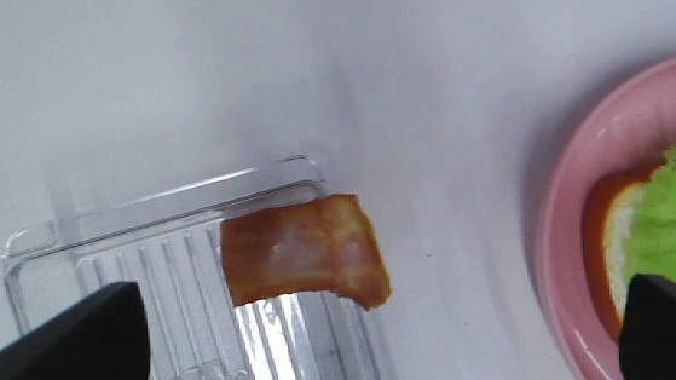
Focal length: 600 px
hand lateral shift for the bacon - left: 3.1 cm
the bacon approach depth from fingertips - 15.9 cm
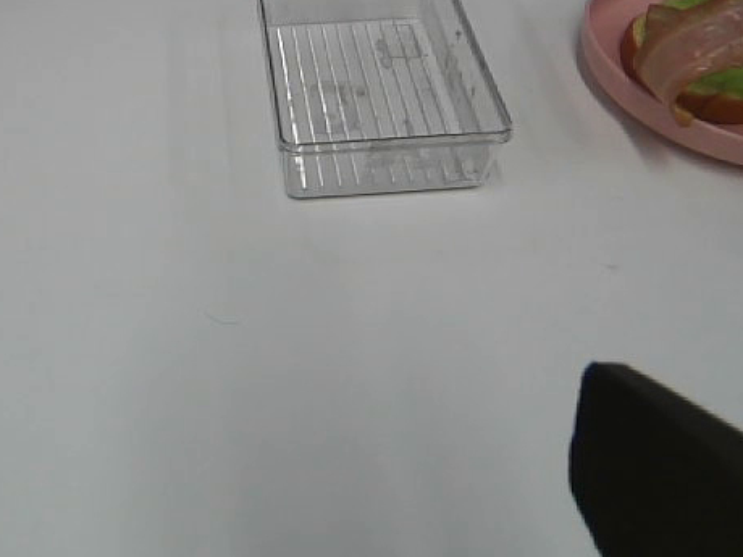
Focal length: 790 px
hand lateral shift for the bacon at [730, 31] - right: 26.9 cm
the bacon at [730, 31] approach depth from fingertips - 35.1 cm
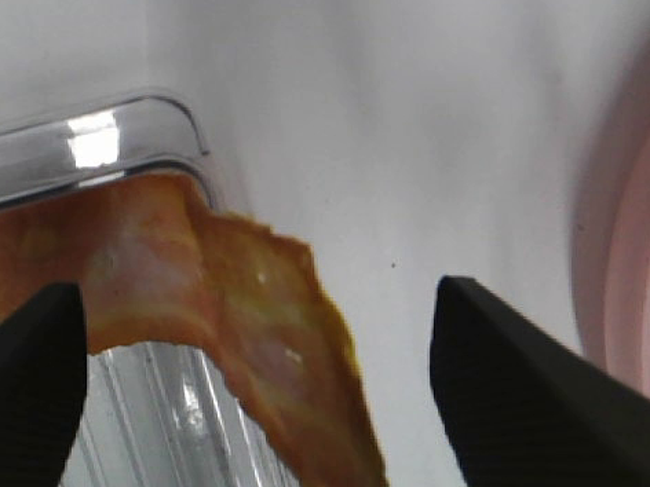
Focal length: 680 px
hand lateral shift for the bacon at [171, 270] - left: 2.0 cm
the bacon at [171, 270] approach depth from fingertips - 4.7 cm
